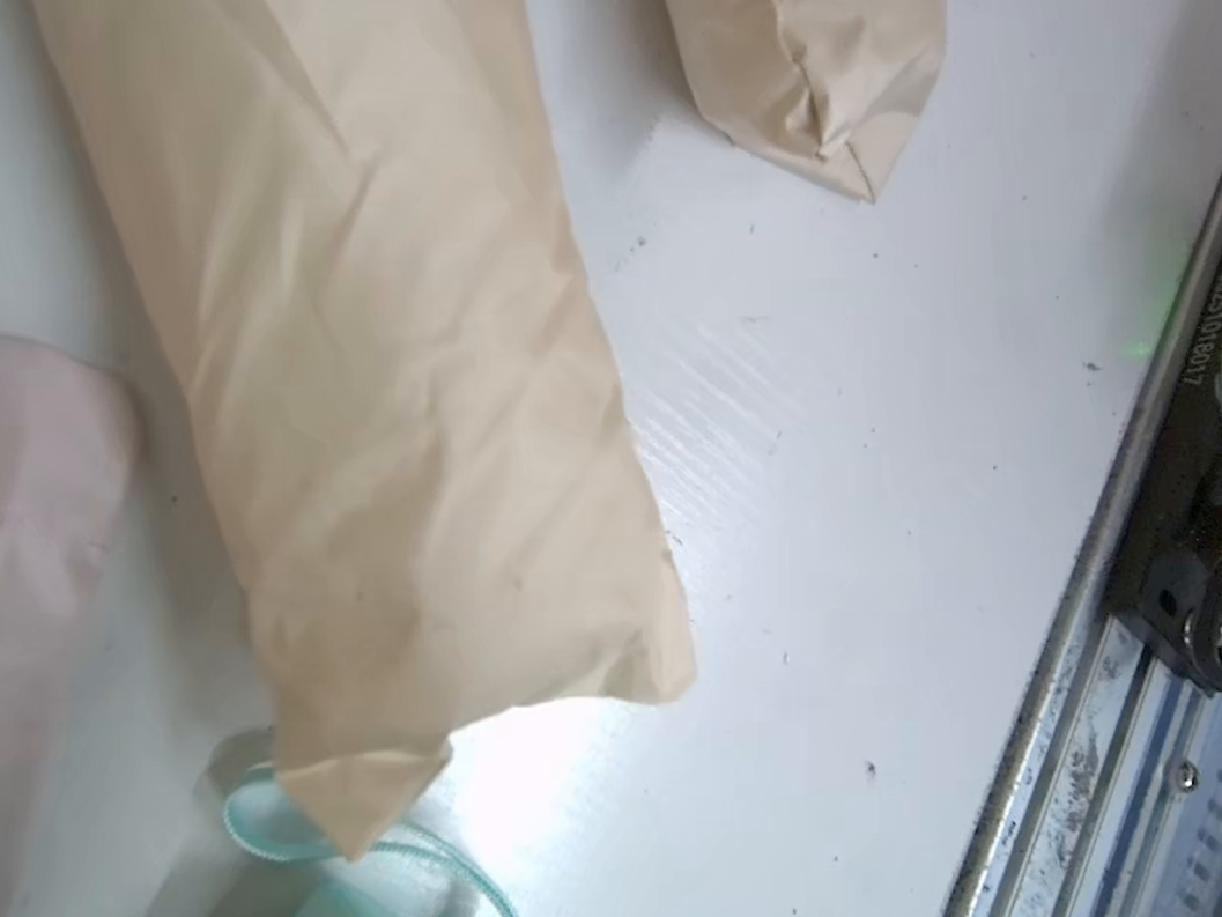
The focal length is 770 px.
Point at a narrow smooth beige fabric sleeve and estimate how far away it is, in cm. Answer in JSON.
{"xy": [281, 22], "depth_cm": 9.9}
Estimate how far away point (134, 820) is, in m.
0.136
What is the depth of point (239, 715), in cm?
14.3
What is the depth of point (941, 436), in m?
0.220
